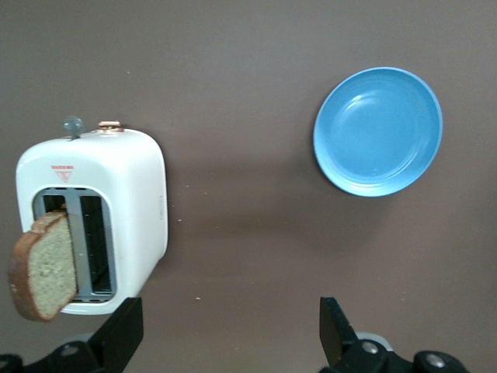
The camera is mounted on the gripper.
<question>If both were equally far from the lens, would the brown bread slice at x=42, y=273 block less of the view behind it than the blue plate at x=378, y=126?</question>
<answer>yes</answer>
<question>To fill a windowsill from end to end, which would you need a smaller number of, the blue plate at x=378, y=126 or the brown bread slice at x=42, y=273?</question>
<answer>the blue plate</answer>
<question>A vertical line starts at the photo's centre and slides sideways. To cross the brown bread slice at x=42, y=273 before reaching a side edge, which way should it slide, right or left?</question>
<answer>left</answer>
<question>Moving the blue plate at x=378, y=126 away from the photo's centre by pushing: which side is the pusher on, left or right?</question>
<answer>left</answer>
